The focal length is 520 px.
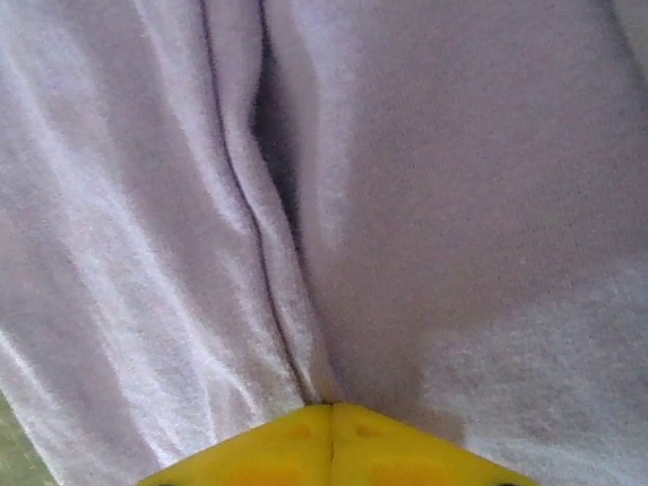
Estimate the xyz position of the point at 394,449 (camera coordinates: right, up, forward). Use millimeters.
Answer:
(10, -29, 73)

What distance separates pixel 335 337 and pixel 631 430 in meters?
0.05

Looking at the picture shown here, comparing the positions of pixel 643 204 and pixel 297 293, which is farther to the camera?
pixel 297 293

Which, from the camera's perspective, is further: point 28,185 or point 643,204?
point 28,185

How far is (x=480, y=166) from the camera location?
0.07m

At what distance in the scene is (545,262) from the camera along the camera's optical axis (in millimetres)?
74

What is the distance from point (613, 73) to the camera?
6.4cm

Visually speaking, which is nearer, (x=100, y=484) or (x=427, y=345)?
(x=427, y=345)

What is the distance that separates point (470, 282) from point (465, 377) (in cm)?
1.7

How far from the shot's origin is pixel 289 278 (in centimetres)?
9.2

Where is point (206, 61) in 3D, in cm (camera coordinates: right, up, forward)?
(-1.9, 3.0, 8.3)

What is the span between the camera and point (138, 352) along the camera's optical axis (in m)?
0.12

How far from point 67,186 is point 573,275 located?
0.10 m

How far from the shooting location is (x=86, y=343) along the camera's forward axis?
131 millimetres

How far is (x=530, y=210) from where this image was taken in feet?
0.24

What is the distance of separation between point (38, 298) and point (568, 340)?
12.2 centimetres

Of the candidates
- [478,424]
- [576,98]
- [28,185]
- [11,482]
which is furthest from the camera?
[11,482]

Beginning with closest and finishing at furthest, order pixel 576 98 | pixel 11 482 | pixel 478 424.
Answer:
pixel 576 98 → pixel 478 424 → pixel 11 482

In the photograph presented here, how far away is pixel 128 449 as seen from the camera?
0.445ft

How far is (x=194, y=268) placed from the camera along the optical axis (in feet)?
0.33

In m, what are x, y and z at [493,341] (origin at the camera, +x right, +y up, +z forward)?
(0.027, -0.016, 0.081)

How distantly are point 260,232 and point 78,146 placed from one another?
4.3cm
